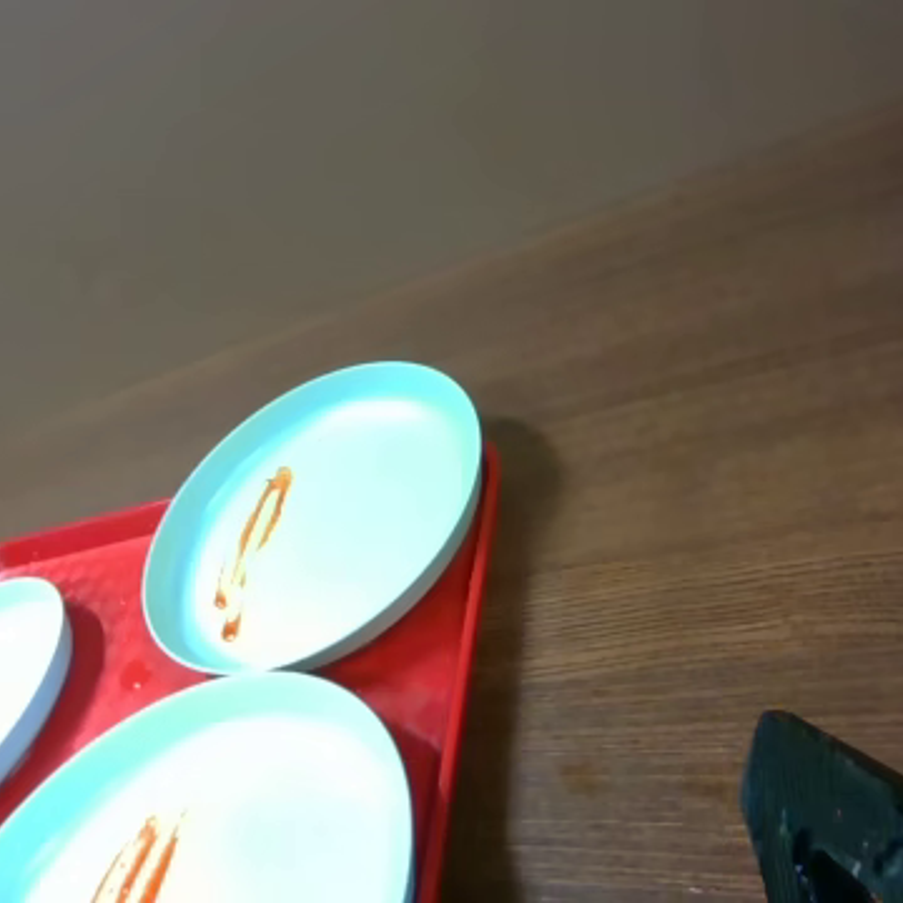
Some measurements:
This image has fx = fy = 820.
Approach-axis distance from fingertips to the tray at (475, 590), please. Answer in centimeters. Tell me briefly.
18.9 cm from the fingertips.
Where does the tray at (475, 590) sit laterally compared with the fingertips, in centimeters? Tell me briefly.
Close to 4.5 cm to the right.
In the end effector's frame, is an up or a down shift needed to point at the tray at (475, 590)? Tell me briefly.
You'd move down.
